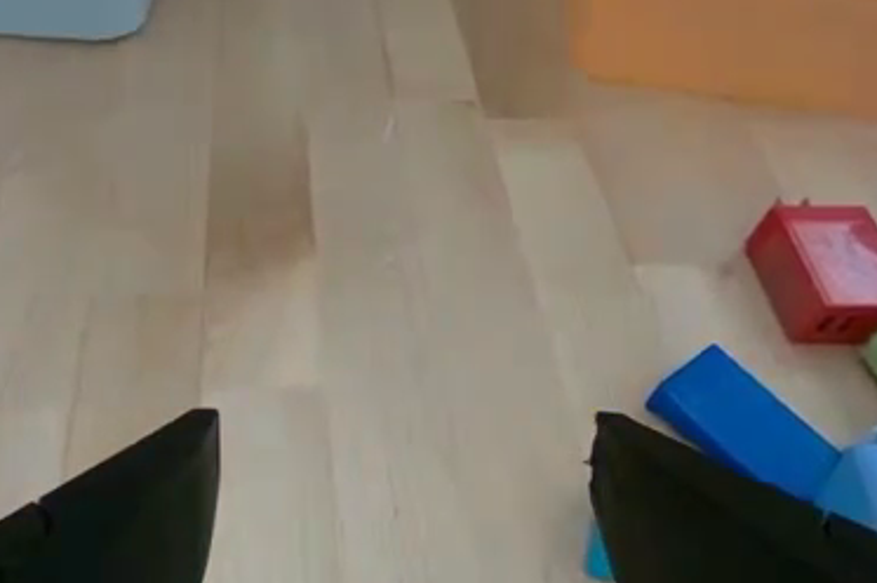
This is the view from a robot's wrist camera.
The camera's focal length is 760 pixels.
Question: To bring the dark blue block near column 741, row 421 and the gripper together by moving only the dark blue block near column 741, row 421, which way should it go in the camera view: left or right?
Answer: left

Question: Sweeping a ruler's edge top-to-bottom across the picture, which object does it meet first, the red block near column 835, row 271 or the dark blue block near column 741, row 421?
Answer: the red block

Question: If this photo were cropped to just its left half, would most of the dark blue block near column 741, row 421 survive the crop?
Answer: no

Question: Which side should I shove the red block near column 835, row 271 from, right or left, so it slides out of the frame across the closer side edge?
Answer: left

